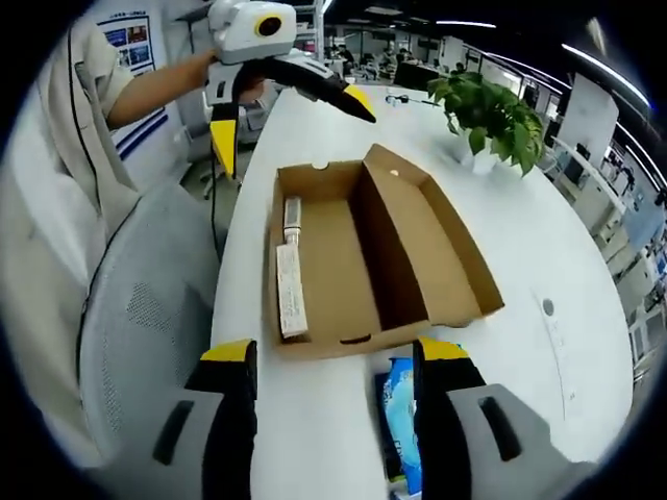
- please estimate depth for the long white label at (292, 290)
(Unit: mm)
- about 241 mm
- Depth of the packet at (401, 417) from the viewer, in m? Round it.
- about 0.17 m
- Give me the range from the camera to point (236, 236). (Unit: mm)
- about 373 mm
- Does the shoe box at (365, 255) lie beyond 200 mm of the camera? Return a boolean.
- true
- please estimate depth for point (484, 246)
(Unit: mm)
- about 358 mm
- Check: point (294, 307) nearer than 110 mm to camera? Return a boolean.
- false
